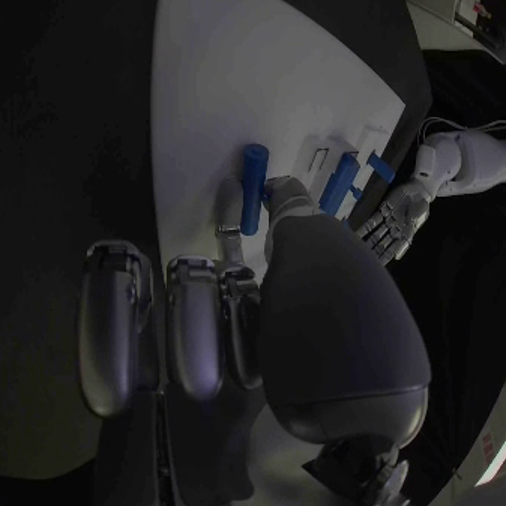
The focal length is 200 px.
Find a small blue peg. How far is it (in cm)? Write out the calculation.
Pixel: (253, 185)
Edges: (249, 235), (256, 145)
Size in the image = sqrt((256 - 249)**2 + (235 - 145)**2) = 90 px
True size ~ 5.8 cm
Distance = focal length * true size / size in the image = 200 * 5.8 / 90 = 12.9 cm
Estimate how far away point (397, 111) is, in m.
0.272
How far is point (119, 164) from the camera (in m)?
0.072
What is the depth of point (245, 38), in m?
0.076
